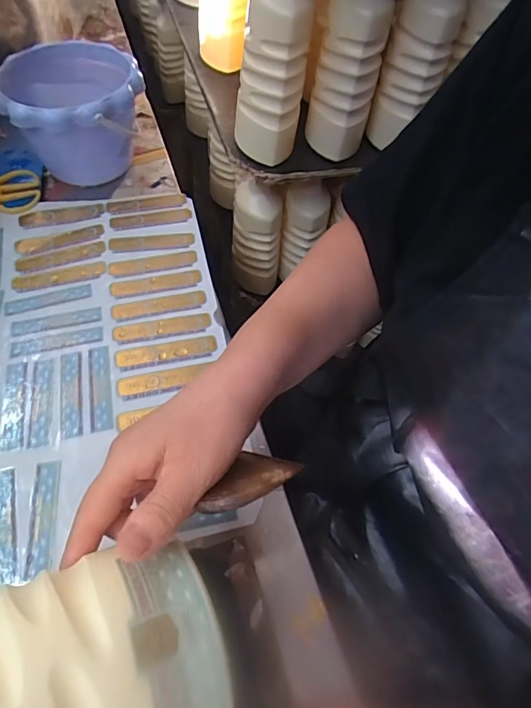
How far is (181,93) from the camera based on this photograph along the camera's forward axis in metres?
1.159

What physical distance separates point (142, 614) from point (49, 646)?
4.0 centimetres

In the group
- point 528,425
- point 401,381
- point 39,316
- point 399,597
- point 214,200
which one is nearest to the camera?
point 528,425

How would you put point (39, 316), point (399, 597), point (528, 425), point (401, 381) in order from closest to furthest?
point (528, 425), point (401, 381), point (399, 597), point (39, 316)

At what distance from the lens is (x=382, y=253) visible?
0.351 metres

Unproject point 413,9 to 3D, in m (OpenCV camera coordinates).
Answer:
(0.162, -0.378, 0.489)

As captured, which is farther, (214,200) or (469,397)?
(214,200)

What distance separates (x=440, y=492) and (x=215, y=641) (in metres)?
0.143

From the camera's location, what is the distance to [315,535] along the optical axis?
0.399m

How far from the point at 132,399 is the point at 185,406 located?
166 millimetres

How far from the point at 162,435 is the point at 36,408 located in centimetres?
20.5

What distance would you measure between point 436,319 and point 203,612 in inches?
7.83

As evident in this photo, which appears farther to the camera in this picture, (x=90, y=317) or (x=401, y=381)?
(x=90, y=317)

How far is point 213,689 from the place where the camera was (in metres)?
0.228

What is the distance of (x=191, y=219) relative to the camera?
1.772 ft

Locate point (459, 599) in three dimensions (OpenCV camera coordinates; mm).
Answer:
(128, 161, 317)

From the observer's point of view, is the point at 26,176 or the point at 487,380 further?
the point at 26,176

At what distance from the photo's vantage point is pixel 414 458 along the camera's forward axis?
11.00 inches

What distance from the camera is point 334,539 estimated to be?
0.393m

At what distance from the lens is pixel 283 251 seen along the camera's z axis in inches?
29.93

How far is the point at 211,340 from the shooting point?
45.2 centimetres

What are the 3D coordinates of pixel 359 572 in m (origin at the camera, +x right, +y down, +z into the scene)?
(0.075, 0.172, 0.381)

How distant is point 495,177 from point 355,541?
289 millimetres
